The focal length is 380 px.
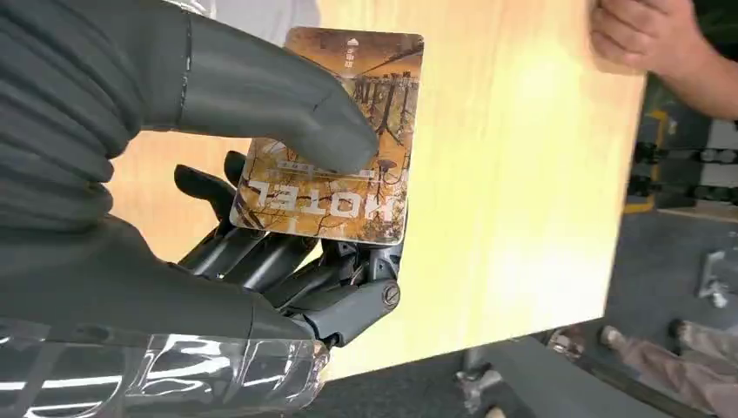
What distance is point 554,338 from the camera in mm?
2006

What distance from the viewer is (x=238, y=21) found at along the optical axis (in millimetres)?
226

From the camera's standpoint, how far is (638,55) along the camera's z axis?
409mm

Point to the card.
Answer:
[339, 205]

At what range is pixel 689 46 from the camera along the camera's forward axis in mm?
417

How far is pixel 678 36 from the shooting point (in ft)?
1.31

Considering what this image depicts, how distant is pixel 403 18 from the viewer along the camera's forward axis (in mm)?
300

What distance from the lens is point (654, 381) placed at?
2061 mm

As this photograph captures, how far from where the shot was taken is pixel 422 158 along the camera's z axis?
336 mm
